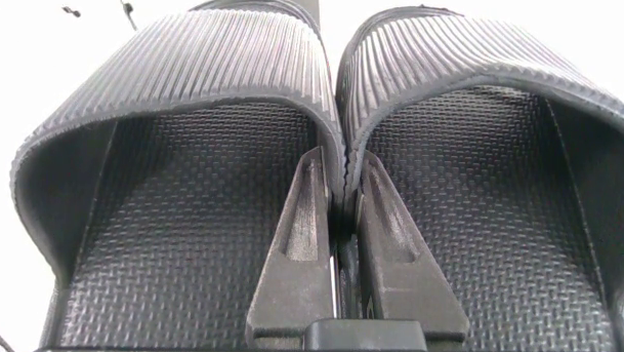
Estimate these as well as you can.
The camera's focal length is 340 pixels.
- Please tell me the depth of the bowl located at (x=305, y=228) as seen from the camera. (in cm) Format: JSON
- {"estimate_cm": null}
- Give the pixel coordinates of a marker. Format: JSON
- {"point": null}
- Find any black slippers and give the pixel. Format: JSON
- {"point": [194, 197]}
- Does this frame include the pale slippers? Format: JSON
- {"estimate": false}
